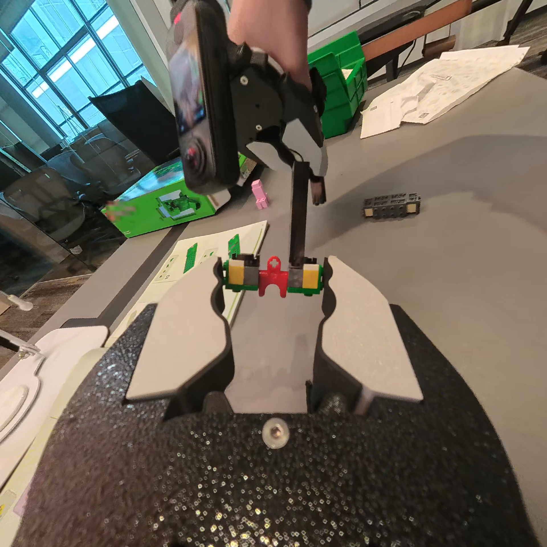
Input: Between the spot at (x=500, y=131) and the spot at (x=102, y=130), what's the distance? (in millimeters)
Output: about 4175 mm
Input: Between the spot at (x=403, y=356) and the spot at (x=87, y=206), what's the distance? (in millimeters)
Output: about 3565 mm
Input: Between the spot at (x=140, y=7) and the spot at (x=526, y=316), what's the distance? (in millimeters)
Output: about 4645 mm
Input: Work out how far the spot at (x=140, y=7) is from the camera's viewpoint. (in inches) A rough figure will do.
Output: about 112 in
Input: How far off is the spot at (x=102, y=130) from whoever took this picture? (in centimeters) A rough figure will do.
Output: about 307 cm
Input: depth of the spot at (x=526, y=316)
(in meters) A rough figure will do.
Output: about 0.14 m
